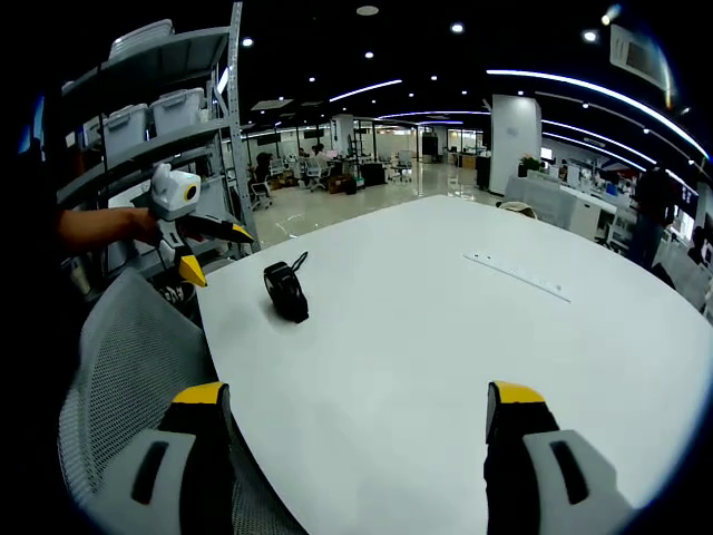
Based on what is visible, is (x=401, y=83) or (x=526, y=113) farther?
(x=401, y=83)

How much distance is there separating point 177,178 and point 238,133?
0.79 meters

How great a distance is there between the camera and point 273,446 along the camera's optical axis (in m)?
0.20

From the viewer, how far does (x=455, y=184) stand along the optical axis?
496.4cm

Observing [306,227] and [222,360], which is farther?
[306,227]

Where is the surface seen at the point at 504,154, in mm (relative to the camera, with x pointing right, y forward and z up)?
(3235, 4077, 2748)

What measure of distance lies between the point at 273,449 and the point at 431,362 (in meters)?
0.23

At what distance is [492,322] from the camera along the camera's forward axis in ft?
1.15

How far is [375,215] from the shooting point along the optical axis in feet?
2.85

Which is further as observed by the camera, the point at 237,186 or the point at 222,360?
the point at 237,186

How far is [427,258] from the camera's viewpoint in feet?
1.83

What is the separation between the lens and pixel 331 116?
5.48 m

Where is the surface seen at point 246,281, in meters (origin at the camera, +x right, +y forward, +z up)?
(-0.271, 0.516, -0.012)

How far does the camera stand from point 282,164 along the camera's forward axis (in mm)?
5509

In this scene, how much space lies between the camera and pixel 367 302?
0.42 meters

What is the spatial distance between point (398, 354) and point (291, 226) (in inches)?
123.50

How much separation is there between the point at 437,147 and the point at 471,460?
6891 millimetres

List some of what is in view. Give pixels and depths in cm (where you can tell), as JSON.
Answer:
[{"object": "tape measure", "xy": [287, 291], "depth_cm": 37.0}, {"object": "grey mesh chair", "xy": [124, 368]}]
